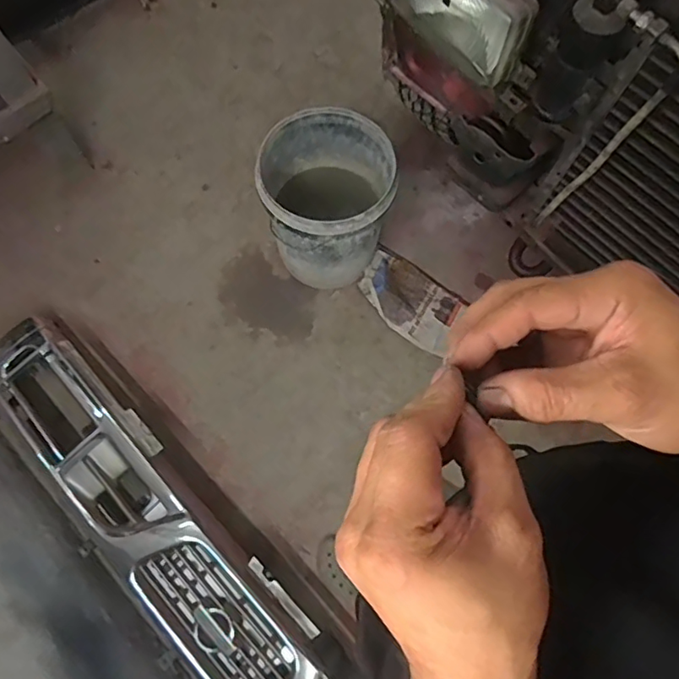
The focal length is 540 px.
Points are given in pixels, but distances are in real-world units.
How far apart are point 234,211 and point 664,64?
123.1cm

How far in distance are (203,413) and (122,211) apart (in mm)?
721

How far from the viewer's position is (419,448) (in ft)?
0.678

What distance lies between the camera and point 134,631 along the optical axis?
116.5 cm

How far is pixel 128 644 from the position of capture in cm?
111.1

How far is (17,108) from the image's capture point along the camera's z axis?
1407 mm

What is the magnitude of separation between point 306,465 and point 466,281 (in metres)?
0.697

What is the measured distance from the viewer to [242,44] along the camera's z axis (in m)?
1.869

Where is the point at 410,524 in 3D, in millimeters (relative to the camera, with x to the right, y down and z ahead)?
(26, 67, 195)

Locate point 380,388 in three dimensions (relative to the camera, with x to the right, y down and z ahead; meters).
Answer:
(0.109, 0.129, 1.430)

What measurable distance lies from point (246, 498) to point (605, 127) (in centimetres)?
108.3

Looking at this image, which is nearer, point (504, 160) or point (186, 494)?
point (504, 160)

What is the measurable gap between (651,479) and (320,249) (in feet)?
3.534

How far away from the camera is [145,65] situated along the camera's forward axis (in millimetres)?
1855

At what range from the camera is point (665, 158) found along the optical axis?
71.7 centimetres

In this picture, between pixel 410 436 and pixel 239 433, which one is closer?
pixel 410 436

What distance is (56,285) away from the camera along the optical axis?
162.1 centimetres

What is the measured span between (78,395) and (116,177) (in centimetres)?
77.4

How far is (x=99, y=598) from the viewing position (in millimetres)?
1144

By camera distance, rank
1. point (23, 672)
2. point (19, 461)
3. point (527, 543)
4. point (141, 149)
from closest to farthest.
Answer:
point (527, 543) < point (23, 672) < point (19, 461) < point (141, 149)

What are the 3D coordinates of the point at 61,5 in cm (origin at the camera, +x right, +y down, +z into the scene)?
(-99.9, -119.9, 193.7)

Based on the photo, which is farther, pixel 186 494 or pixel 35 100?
pixel 35 100

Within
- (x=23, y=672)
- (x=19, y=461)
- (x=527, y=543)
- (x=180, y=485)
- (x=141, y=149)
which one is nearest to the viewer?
(x=527, y=543)
